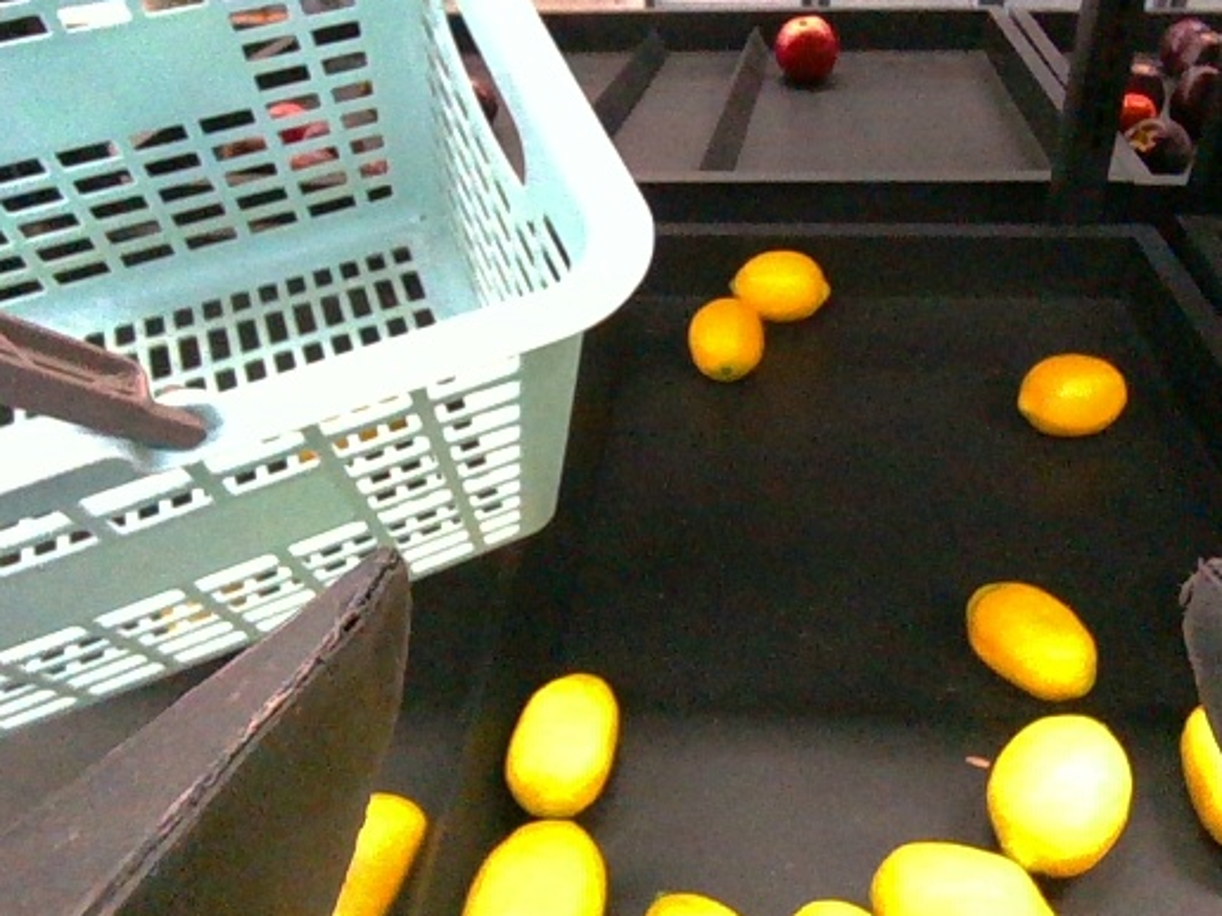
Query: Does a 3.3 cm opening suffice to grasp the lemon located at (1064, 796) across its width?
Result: no
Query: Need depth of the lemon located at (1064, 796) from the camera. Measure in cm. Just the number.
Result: 46.6
